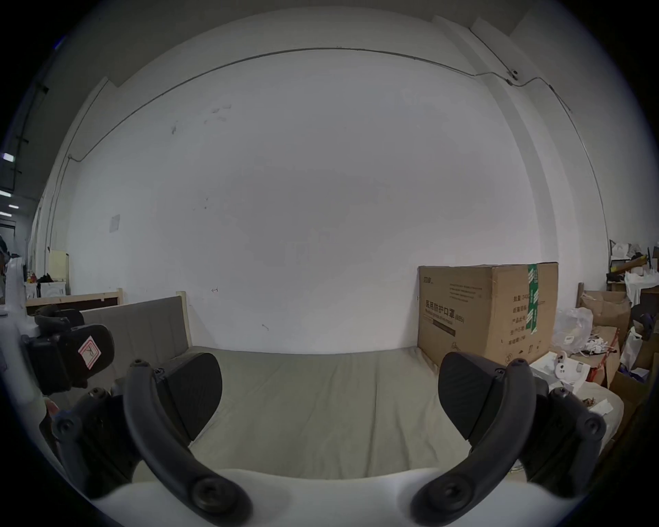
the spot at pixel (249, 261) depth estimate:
1091 millimetres
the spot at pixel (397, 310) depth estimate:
1074 millimetres
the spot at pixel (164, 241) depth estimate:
1104 millimetres
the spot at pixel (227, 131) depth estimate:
1113 millimetres
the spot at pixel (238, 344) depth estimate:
1081 millimetres
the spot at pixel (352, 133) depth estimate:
1091 millimetres
